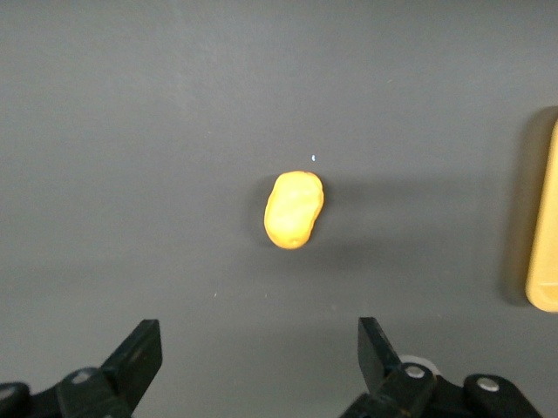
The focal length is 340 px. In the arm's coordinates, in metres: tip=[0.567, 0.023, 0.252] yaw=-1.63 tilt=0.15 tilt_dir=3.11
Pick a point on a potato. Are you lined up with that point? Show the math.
Potato: at (295, 202)
Where the gripper would land: (271, 223)
Error right in the picture ≈ 0.027 m
Error up in the picture ≈ 0.023 m
Picture right, in the arm's axes = (cos(yaw), sin(yaw)) = (cos(-1.63), sin(-1.63)) = (-0.059, -0.998)
Picture up, in the arm's axes = (-sin(yaw), cos(yaw)) = (0.998, -0.059)
Move = error right * picture right + error up * picture up = 0.027 * (-0.059, -0.998) + 0.023 * (0.998, -0.059) = (0.021, -0.028) m
Goal = tip + move = (0.567, 0.023) + (0.021, -0.028) = (0.588, -0.005) m
Distance to move = sqrt(0.021^2 + (-0.028)^2) = 0.035 m
Lined up (within 0.02 m)? 0.035 >= 0.02, so no
